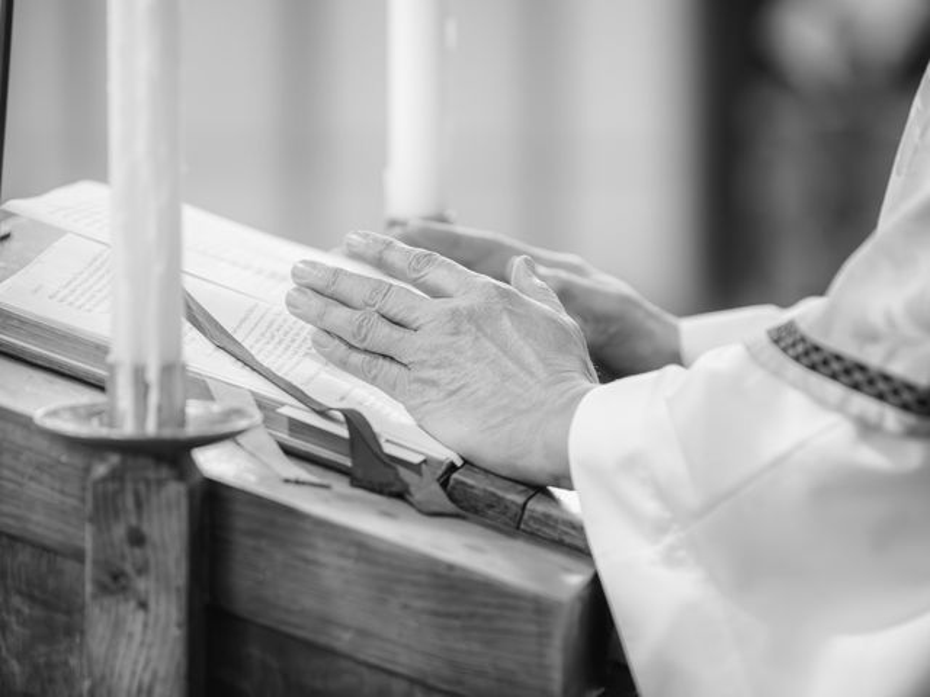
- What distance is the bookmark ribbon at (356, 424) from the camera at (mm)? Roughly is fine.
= 1155
